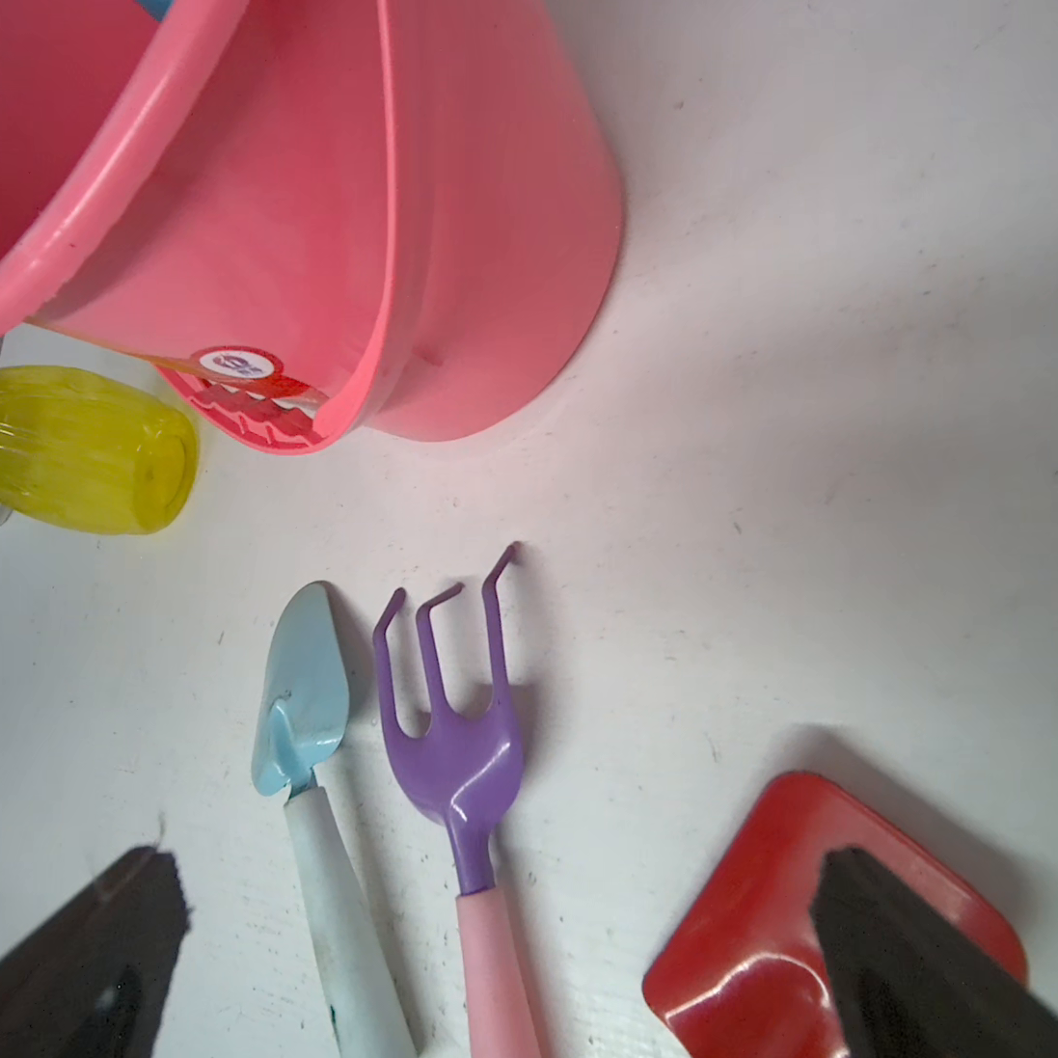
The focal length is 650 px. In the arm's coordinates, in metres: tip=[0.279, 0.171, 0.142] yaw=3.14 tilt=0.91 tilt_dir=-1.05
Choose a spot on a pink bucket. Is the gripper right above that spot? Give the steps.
Pink bucket: at (293, 191)
Going straight down, the gripper lands at: (736, 796)
Offset right in the picture ≈ -0.047 m
Offset up in the picture ≈ 0.126 m
Picture right, in the arm's axes = (cos(yaw), sin(yaw)) = (cos(3.14), sin(3.14)) = (-1.000, 0.002)
Picture up, in the arm's axes = (-sin(yaw), cos(yaw)) = (-0.002, -1.000)
Move = offset right × picture right + offset up × picture up = -0.047 × (-1.000, 0.002) + 0.126 × (-0.002, -1.000) = (0.047, -0.126) m
New position = tip + move = (0.279, 0.171) + (0.047, -0.126) = (0.326, 0.045) m
Length of the move = √(0.047² + (-0.126)²) = 0.134 m
Lined up (within 0.02 m)? 0.134 ≥ 0.02, so no
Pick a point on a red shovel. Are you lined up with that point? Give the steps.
Red shovel: at (737, 983)
Going straight down, the gripper lands at: (736, 796)
Offset right in the picture ≈ -0.003 m
Offset up in the picture ≈ -0.046 m
Picture right, in the arm's axes = (cos(yaw), sin(yaw)) = (cos(3.14), sin(3.14)) = (-1.000, 0.002)
Picture up, in the arm's axes = (-sin(yaw), cos(yaw)) = (-0.002, -1.000)
Move = offset right × picture right + offset up × picture up = -0.003 × (-1.000, 0.002) + (-0.046) × (-0.002, -1.000) = (0.003, 0.046) m
New position = tip + move = (0.279, 0.171) + (0.003, 0.046) = (0.282, 0.217) m
Length of the move = √(0.003² + 0.046²) = 0.046 m
Lined up (within 0.02 m)? 0.046 ≥ 0.02, so no
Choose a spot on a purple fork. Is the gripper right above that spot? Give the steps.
Purple fork: at (453, 766)
Going straight down, the gripper lands at: (736, 796)
Offset right in the picture ≈ -0.096 m
Offset up in the picture ≈ 0.006 m
Picture right, in the arm's axes = (cos(yaw), sin(yaw)) = (cos(3.14), sin(3.14)) = (-1.000, 0.002)
Picture up, in the arm's axes = (-sin(yaw), cos(yaw)) = (-0.002, -1.000)
Move = offset right × picture right + offset up × picture up = -0.096 × (-1.000, 0.002) + 0.006 × (-0.002, -1.000) = (0.096, -0.006) m
New position = tip + move = (0.279, 0.171) + (0.096, -0.006) = (0.375, 0.165) m
Length of the move = √(0.096² + (-0.006)²) = 0.096 m
Lined up (within 0.02 m)? 0.096 ≥ 0.02, so no
